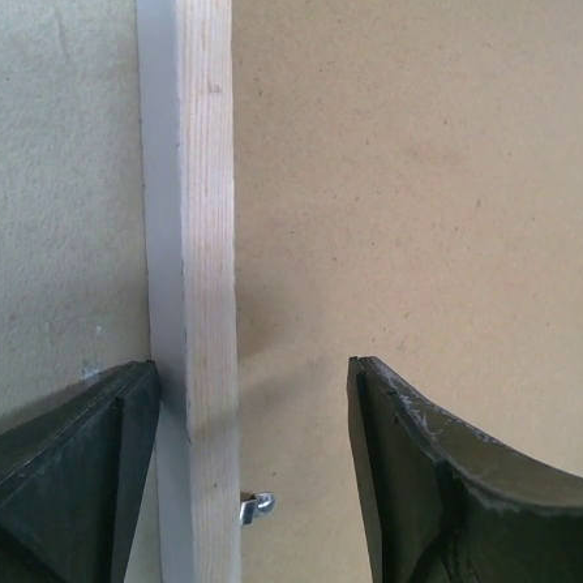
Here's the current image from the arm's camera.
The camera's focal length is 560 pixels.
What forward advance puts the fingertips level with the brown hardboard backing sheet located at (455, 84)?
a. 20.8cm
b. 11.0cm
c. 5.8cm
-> b
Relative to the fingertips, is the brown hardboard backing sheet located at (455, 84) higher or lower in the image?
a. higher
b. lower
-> a
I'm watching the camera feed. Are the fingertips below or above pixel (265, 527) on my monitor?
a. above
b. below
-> a
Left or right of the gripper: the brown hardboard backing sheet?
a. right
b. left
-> a
